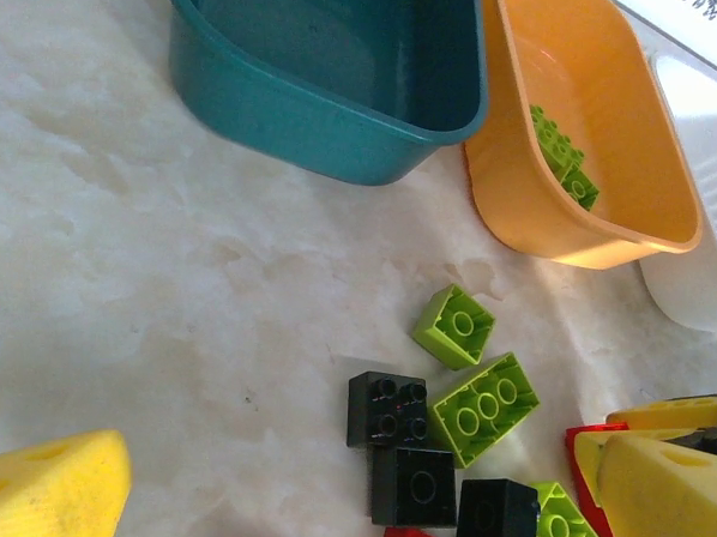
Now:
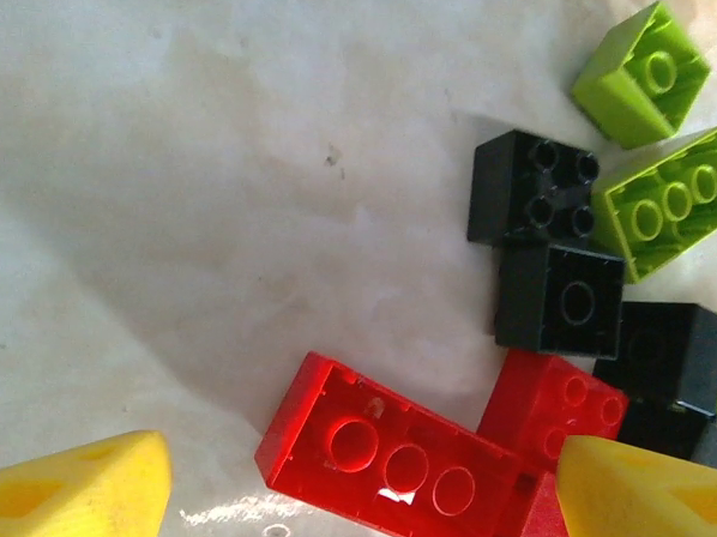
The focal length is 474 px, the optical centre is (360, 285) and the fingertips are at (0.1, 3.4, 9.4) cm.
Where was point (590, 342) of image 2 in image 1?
[437, 515]
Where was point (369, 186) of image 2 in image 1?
[274, 414]
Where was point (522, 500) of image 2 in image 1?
out of view
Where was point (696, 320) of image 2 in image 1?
[506, 491]
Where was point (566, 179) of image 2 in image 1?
[404, 401]
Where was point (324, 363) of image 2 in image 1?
out of view
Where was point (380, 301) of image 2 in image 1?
[285, 497]
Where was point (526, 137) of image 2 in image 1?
[377, 374]
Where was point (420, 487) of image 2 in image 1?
out of view
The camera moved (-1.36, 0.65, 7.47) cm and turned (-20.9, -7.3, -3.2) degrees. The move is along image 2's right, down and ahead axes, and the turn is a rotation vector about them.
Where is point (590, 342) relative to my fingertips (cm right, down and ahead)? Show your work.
In image 1: (437, 515)
Lens distortion: small
Without the rotation = (437, 515) rotated by (20.9, 7.3, 3.2) degrees = (483, 335)
Parallax in x = 483 - 590 = -107 px
Pixels from centre = 483 - 360 = 123 px
Depth = (focal length × move right - pixels from centre × move ahead) / parallax = (474 × (-1.36) - 123 × 7.47) / (-107) = (-644.64 - 918.81) / (-107) = -1563.45 / (-107) = 14.6 cm
Right of the camera = (x - centre x) × depth / focal length = (590 - 360) × 14.6 / 474 = 7.1 cm
Down from the camera = (y - centre y) × depth / focal length = (342 - 285) × 14.6 / 474 = 1.8 cm
Offset = (right, down, depth) - fingertips = (7.1, 1.8, 14.6) - (0.1, 3.4, 9.4) = (7.0, -1.6, 5.2) cm
Between the fingers? no
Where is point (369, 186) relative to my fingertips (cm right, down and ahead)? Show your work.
In image 1: (274, 414)
Lens distortion: small
Without the rotation = (274, 414) rotated by (20.9, 7.3, 3.2) degrees = (335, 234)
Parallax in y = 234 - 186 = 48 px
Pixels from centre = 234 - 285 = -51 px
Depth = (focal length × move down - pixels from centre × move ahead) / parallax = (474 × 0.65 - (-51) × 7.47) / 48 = (308.1 - (-380.97)) / 48 = 689.07 / 48 = 14.4 cm
Right of the camera = (x - centre x) × depth / focal length = (369 - 360) × 14.4 / 474 = 0.3 cm
Down from the camera = (y - centre y) × depth / focal length = (186 - 285) × 14.4 / 474 = -3.0 cm
Offset = (right, down, depth) - fingertips = (0.3, -3.0, 14.4) - (0.1, 3.4, 9.4) = (0.2, -6.4, 5.0) cm
Between the fingers? no
